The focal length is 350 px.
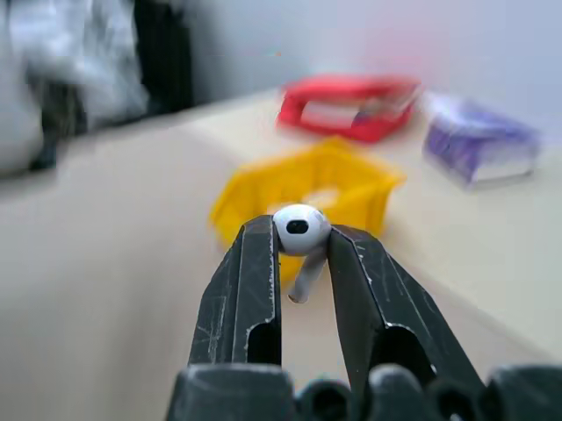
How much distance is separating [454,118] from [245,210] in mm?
339

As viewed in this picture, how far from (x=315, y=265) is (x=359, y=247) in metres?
0.030

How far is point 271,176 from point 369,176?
4.32 inches

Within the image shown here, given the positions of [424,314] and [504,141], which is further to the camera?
[504,141]

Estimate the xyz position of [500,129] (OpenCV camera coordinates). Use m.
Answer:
(0.301, -0.109, 0.458)

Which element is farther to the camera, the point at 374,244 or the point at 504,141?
the point at 504,141

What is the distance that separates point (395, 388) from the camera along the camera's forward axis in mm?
50

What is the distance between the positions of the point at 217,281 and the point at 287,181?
0.345 metres

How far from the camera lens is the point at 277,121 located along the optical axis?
0.721 m

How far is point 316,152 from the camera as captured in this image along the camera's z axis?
0.414 m

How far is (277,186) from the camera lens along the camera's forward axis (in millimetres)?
403

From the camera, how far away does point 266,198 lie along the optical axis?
402 millimetres

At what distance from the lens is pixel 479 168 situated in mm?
465

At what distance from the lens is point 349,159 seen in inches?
16.37

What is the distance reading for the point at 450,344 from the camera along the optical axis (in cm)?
5.8

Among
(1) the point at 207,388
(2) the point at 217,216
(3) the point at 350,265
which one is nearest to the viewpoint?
(1) the point at 207,388

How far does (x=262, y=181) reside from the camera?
1.277 ft

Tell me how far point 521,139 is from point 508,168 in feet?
0.133

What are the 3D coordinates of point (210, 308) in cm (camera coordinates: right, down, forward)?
(-1.1, 1.7, 6.1)

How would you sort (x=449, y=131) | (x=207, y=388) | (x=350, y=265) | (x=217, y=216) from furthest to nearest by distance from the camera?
(x=449, y=131) → (x=217, y=216) → (x=350, y=265) → (x=207, y=388)

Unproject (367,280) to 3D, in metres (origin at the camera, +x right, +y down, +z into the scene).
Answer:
(0.018, 0.013, 0.067)

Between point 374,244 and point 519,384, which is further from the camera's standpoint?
point 374,244
